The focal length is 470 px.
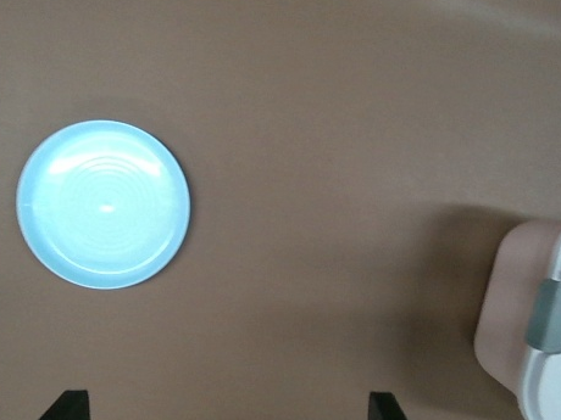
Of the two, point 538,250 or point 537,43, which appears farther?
point 537,43

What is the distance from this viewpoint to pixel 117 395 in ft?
1.758

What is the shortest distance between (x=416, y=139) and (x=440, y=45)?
0.112 m

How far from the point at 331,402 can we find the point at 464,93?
1.324 feet

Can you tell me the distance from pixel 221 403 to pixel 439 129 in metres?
0.418

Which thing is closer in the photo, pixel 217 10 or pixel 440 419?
pixel 217 10

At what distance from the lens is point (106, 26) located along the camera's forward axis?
20.71 inches

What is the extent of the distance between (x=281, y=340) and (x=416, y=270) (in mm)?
183

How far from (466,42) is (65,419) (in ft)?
1.923

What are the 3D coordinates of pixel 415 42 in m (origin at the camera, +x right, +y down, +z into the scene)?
(0.156, -0.195, 0.567)

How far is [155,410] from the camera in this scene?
541 millimetres

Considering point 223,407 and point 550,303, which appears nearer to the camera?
point 550,303

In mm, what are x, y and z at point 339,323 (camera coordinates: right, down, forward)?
(71, 137, 565)

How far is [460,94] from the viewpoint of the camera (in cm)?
57.5

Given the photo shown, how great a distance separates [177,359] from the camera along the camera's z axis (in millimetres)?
543

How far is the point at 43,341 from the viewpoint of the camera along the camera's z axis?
20.66 inches

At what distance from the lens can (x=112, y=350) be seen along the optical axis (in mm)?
534

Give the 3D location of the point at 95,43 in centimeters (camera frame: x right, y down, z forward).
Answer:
(-20.5, -18.5, 52.5)

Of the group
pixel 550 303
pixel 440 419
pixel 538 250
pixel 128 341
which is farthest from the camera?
pixel 440 419

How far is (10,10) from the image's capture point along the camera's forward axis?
0.514 m

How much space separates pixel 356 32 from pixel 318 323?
1.123 ft

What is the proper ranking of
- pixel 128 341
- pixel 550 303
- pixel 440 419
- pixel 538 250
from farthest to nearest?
pixel 440 419 → pixel 128 341 → pixel 538 250 → pixel 550 303

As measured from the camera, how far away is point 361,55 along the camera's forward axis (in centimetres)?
56.0
